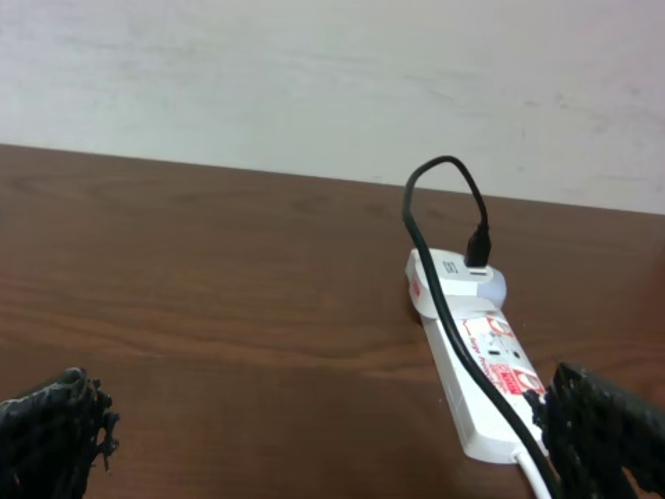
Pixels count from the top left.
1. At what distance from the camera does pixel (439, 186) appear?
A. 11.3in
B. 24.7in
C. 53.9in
B. 24.7in
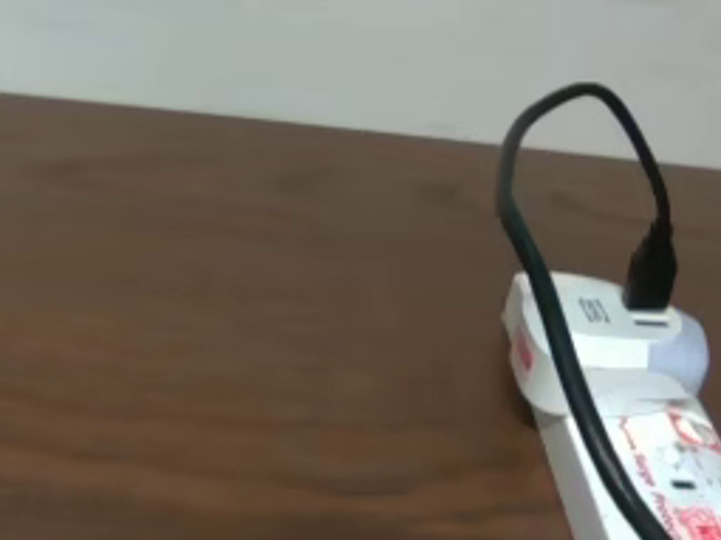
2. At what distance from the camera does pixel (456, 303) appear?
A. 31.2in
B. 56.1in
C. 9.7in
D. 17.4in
D. 17.4in
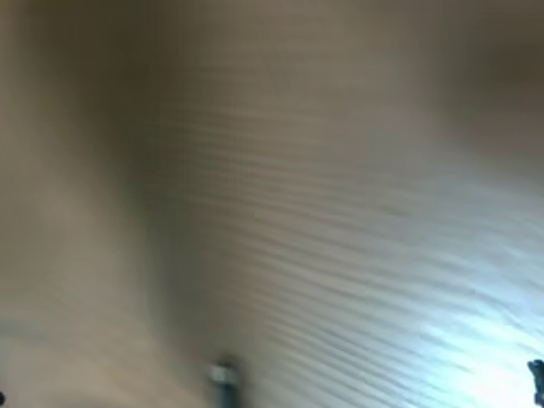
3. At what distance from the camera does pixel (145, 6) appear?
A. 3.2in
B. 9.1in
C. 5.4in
B. 9.1in
